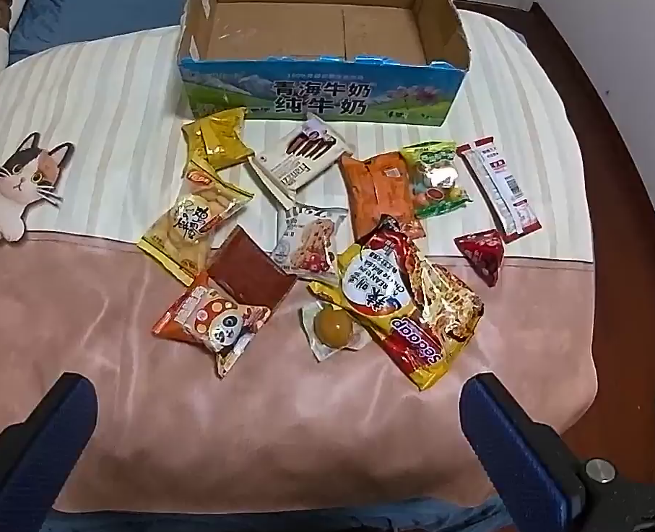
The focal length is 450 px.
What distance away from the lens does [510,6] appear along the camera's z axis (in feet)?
6.147

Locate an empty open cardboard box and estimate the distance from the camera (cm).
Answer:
(323, 73), 45.4 cm

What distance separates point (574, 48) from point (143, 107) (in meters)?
2.116

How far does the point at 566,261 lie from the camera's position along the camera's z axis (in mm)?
508

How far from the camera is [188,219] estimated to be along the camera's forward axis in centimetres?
44.8

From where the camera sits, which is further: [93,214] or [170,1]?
[170,1]

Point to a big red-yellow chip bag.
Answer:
(398,304)

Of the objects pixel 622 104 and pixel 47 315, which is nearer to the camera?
pixel 47 315

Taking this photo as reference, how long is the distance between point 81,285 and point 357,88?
37.6 cm

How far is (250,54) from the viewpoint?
21.84 inches

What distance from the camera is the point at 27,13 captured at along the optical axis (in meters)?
0.875

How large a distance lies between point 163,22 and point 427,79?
32.38 inches

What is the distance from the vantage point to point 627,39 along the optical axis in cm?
139.8

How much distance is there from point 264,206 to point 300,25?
12.28 inches

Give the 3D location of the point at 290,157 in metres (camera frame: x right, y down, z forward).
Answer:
(-0.041, -0.125, 0.500)

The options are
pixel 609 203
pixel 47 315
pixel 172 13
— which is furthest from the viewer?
pixel 609 203

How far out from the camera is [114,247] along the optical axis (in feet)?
1.418

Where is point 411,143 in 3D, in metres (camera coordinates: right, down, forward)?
(0.108, -0.152, 0.536)

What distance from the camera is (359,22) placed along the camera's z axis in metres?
0.610
